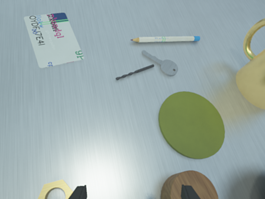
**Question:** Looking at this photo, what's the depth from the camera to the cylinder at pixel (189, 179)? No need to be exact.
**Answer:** 7 in.

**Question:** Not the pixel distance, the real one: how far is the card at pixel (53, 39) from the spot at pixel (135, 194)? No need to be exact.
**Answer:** 8 in.

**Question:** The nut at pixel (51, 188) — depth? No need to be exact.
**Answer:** 6 in.

